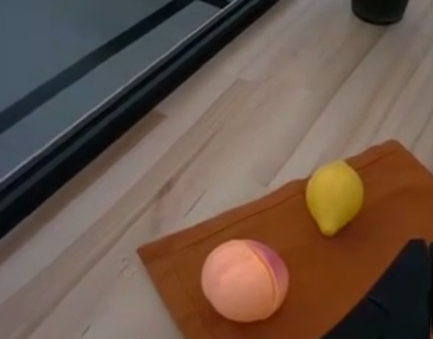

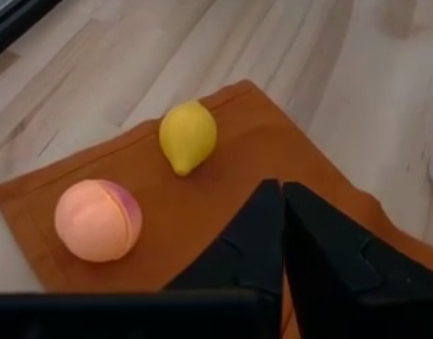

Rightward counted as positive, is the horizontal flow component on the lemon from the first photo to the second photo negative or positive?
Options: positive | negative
negative
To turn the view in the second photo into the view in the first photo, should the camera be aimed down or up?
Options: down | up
up
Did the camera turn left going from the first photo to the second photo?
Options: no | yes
no
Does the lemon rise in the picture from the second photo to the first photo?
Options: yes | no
no
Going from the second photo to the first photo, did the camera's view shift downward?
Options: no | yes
no
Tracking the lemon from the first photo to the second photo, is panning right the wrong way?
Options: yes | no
yes
